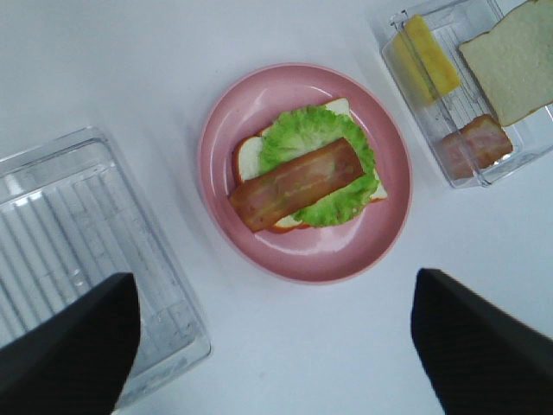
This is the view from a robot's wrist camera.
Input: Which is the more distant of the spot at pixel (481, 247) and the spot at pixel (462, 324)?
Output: spot at pixel (481, 247)
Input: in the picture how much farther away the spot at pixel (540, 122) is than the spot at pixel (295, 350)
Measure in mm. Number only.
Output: 130
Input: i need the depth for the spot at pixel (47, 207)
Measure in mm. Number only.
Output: 348
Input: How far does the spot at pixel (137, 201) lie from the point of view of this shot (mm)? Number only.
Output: 369
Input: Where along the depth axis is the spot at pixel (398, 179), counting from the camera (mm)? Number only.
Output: 423
